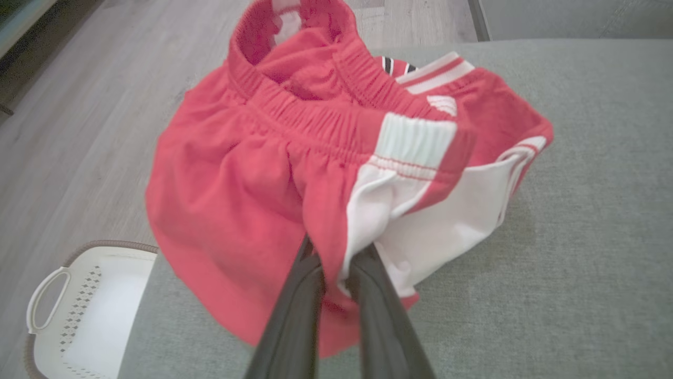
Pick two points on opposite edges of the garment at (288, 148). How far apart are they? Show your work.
True size ≈ 17.3 cm
Opposite edges: (199, 83), (444, 262)
Size in pixels = √((444 - 199)² + (262 - 83)²) = 303 px
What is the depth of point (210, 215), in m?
0.113
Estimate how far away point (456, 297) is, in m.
0.141
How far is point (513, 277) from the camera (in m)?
0.139
